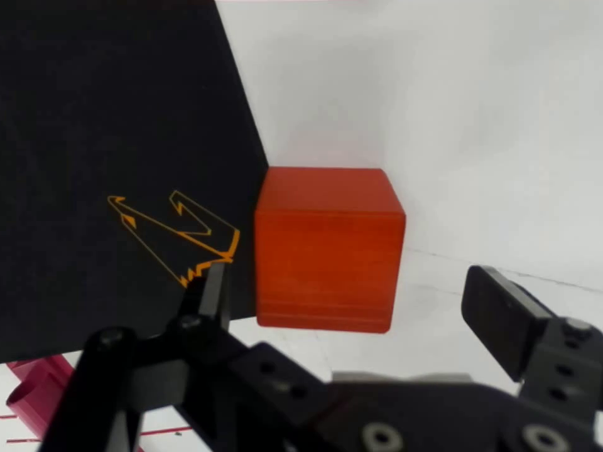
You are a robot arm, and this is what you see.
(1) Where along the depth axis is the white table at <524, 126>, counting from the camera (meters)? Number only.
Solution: 0.194
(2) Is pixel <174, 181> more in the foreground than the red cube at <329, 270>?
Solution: Nope.
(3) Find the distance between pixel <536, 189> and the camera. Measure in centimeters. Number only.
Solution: 20.6
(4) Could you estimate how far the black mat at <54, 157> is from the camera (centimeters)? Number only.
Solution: 21.1
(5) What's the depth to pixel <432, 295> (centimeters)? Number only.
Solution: 23.5
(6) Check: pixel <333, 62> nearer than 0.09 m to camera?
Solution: Nope.
